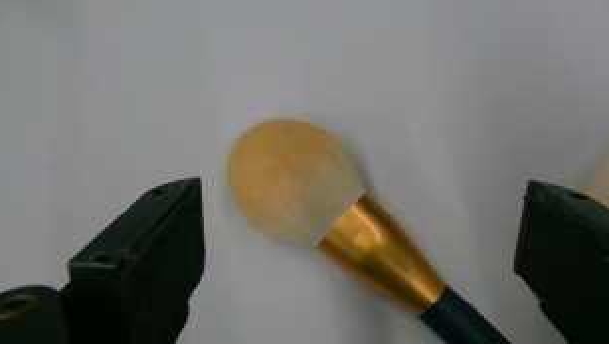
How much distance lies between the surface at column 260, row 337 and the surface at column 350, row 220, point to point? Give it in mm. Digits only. 60
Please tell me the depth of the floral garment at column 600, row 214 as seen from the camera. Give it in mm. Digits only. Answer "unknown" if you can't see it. unknown
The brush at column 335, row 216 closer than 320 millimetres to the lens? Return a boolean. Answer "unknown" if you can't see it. True
